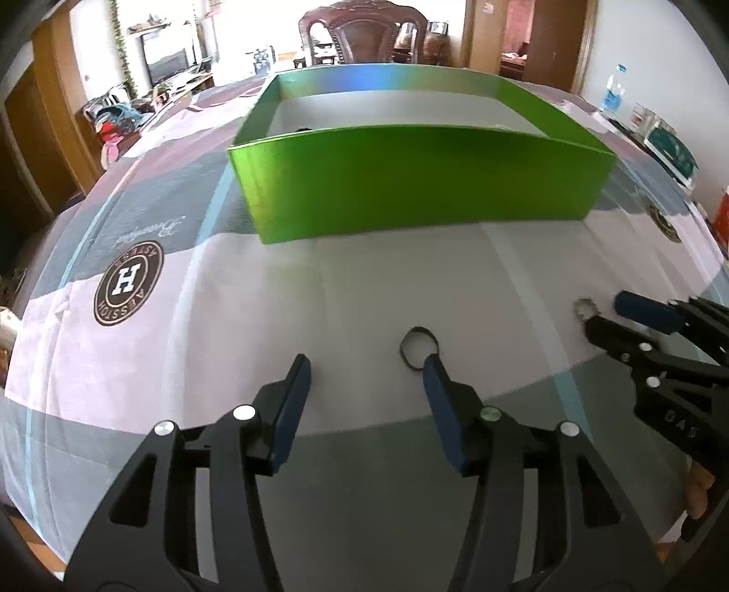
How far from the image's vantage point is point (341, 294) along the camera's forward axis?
0.502 feet

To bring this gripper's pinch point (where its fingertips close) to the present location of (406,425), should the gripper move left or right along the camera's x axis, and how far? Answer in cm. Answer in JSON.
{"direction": "right", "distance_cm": 1.9}

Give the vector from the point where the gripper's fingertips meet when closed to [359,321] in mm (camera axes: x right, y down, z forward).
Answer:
(-3, -18, 13)

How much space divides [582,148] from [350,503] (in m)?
0.246

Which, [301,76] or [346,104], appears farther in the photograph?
[346,104]

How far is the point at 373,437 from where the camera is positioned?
11.0 centimetres

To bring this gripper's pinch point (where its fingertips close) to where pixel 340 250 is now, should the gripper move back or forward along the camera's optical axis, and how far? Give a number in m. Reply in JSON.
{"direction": "forward", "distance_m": 0.040}

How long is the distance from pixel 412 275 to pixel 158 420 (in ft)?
0.546

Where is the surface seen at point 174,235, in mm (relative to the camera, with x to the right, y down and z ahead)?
(-155, -44, 186)

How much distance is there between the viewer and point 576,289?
0.153 metres

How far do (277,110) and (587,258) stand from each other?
316mm

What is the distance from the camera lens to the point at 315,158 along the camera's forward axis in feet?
0.422

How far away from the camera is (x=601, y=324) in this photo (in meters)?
0.120

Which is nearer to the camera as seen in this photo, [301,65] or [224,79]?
[301,65]

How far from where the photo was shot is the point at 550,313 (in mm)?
144

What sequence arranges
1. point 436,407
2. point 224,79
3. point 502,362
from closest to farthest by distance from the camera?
1. point 436,407
2. point 502,362
3. point 224,79

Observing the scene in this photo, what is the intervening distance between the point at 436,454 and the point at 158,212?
0.951 feet

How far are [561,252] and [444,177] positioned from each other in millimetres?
110

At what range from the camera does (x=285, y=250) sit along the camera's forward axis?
6.75 inches

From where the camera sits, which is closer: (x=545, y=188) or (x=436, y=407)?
(x=436, y=407)

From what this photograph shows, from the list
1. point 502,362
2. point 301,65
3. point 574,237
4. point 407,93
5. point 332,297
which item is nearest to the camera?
point 502,362

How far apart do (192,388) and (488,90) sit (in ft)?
1.370

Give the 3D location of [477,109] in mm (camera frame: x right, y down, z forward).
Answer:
(142, -228, 283)

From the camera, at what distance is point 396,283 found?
0.157 m

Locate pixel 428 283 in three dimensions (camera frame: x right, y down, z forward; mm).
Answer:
(36, -3, 157)

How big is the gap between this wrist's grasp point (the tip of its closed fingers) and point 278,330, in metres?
0.048

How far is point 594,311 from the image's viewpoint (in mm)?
142
